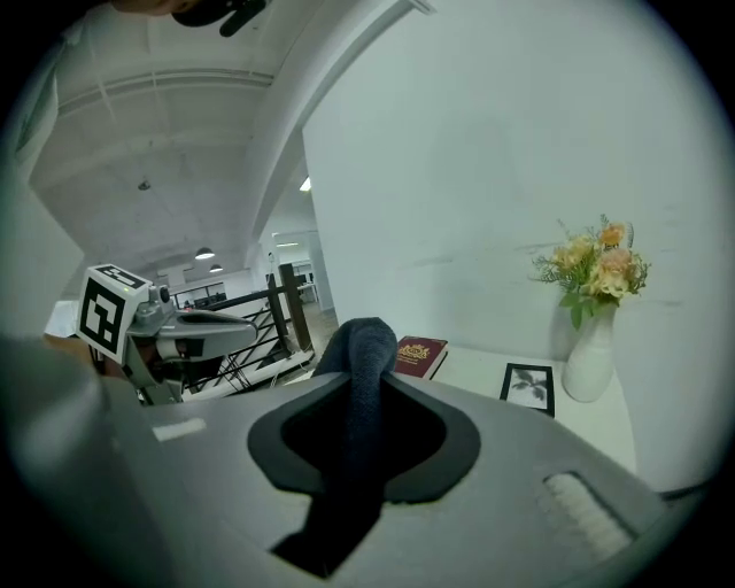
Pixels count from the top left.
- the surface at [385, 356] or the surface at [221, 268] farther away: surface at [221, 268]
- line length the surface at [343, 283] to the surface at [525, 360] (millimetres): 816
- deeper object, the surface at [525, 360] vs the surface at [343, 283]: surface at [343, 283]
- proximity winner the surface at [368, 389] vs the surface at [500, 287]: surface at [368, 389]
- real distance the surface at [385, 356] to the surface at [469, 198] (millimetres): 468
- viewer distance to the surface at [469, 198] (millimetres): 385
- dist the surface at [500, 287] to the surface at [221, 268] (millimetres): 5771
